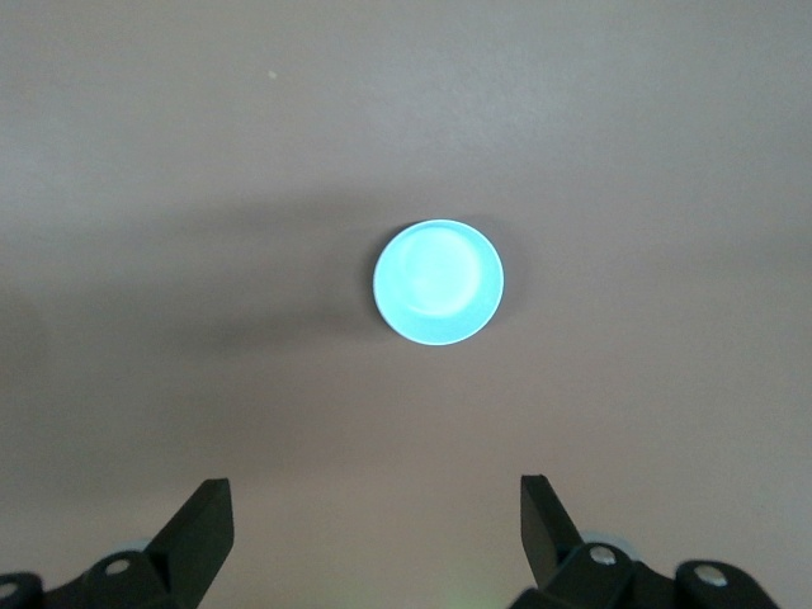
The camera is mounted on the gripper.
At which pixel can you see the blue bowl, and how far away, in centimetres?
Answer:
437,282, 50.2 cm
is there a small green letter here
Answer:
no
